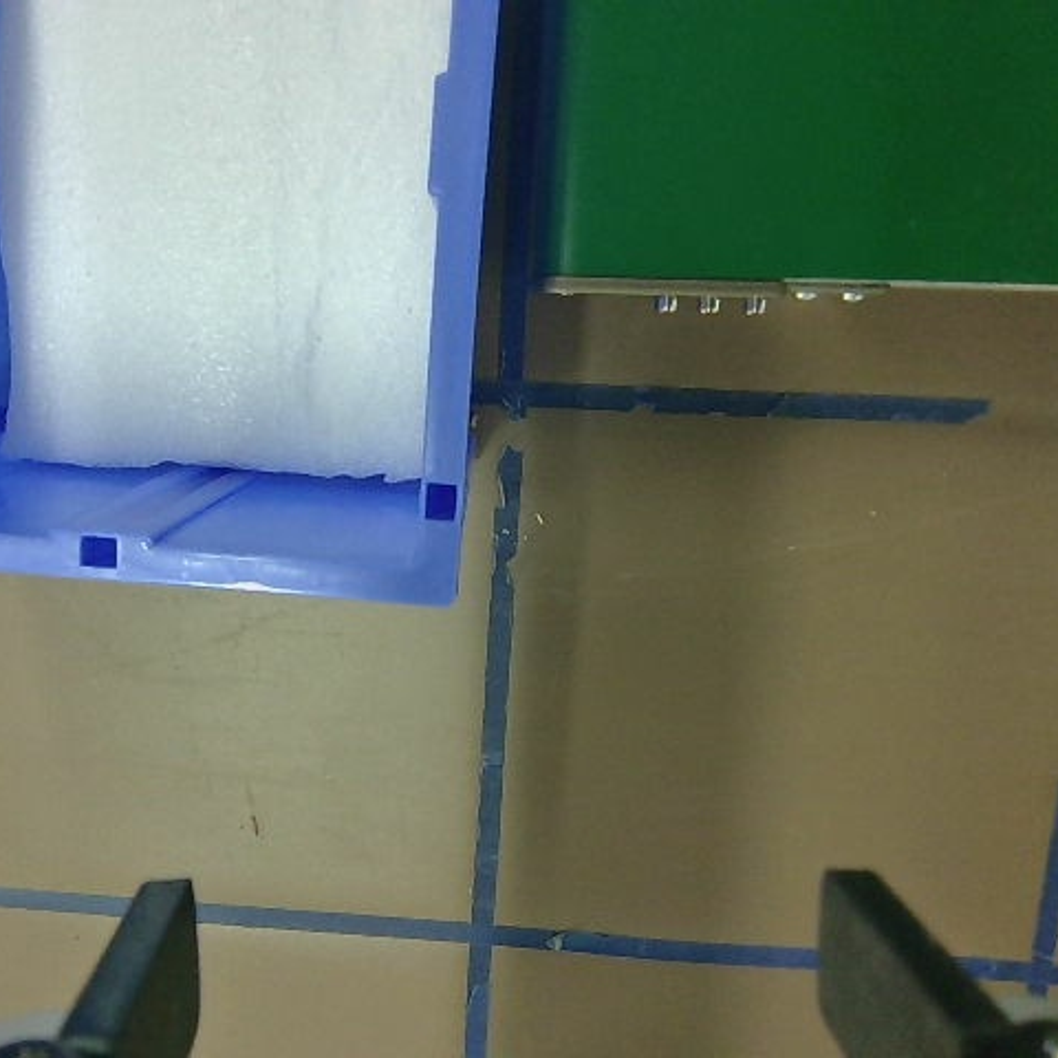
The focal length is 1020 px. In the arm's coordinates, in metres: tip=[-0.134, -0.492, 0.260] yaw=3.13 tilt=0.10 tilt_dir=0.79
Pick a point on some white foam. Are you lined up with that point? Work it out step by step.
White foam: pixel (217, 208)
Going straight down, the gripper lands at: (497, 561)
Error right in the picture ≈ -0.106 m
Error up in the picture ≈ 0.137 m
Picture right, in the arm's axes = (cos(yaw), sin(yaw)) = (cos(3.13), sin(3.13)) = (-1.000, 0.012)
Picture up, in the arm's axes = (-sin(yaw), cos(yaw)) = (-0.012, -1.000)
Move = error right × picture right + error up × picture up = -0.106 × (-1.000, 0.012) + 0.137 × (-0.012, -1.000) = (0.104, -0.138) m
Goal = tip + move = (-0.134, -0.492) + (0.104, -0.138) = (-0.030, -0.630) m
Distance to move = √(0.104² + (-0.138)²) = 0.173 m
Lined up (within 0.02 m)? 0.173 ≥ 0.02, so no
